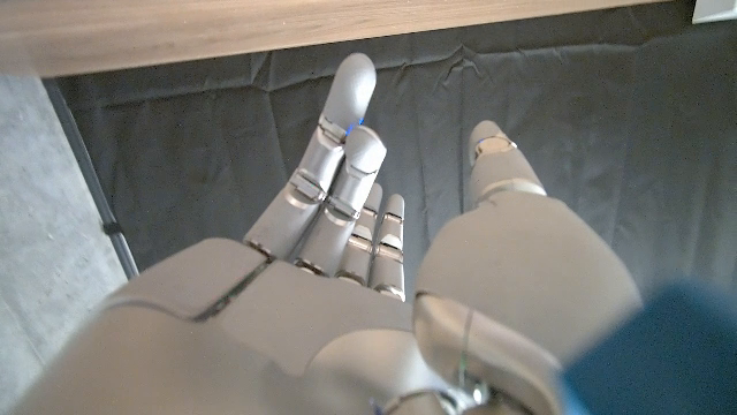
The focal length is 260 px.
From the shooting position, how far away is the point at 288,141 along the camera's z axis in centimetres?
52.2

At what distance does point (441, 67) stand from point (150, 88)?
0.554 meters

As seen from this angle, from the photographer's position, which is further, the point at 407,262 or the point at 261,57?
the point at 407,262

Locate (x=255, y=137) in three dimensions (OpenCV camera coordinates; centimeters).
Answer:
(-23.5, -14.6, 51.4)

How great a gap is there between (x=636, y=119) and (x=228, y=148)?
890 mm

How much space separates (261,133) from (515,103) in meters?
0.528

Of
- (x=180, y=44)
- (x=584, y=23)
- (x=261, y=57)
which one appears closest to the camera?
(x=180, y=44)

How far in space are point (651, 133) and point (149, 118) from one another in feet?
3.517

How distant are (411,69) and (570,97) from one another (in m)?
0.354

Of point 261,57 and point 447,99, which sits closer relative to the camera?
point 261,57

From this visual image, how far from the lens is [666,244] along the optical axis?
2.178 feet

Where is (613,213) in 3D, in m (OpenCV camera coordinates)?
(0.587, -0.006, 0.627)

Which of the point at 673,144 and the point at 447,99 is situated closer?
the point at 447,99

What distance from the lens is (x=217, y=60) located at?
1.541 ft

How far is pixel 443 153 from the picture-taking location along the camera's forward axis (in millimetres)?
555

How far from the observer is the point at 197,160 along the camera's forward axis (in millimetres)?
516

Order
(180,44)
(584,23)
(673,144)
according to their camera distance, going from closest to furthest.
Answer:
(180,44) → (584,23) → (673,144)

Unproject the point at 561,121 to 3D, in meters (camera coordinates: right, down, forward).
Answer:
(0.414, -0.192, 0.563)

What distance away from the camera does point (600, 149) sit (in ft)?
1.927

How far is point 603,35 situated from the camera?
53.5 centimetres

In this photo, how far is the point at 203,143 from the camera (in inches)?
20.04

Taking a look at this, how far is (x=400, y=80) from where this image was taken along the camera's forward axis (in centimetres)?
51.0

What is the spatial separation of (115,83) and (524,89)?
79.2 cm
